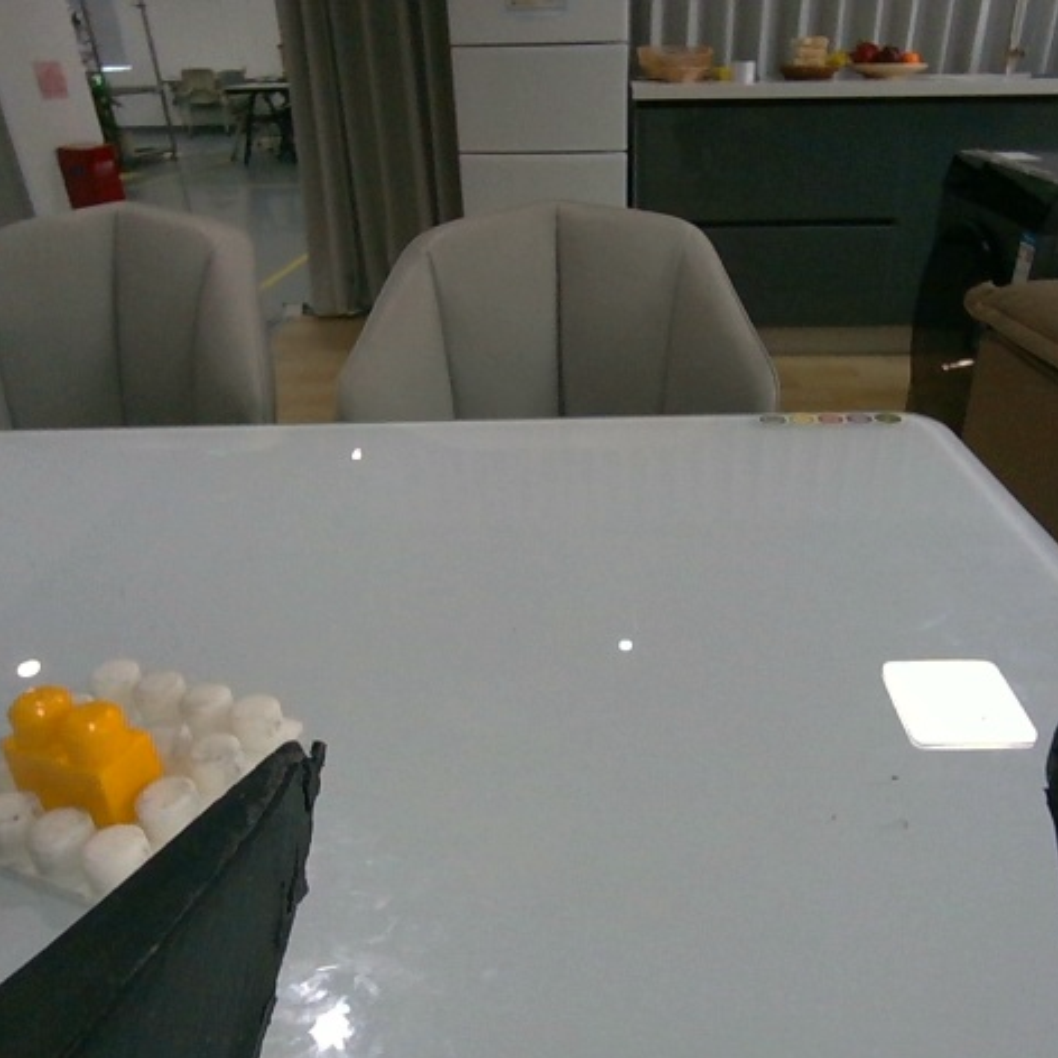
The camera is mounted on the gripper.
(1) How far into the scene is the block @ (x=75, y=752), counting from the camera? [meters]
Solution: 0.395 m.
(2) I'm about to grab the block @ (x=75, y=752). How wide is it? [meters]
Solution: 0.066 m.
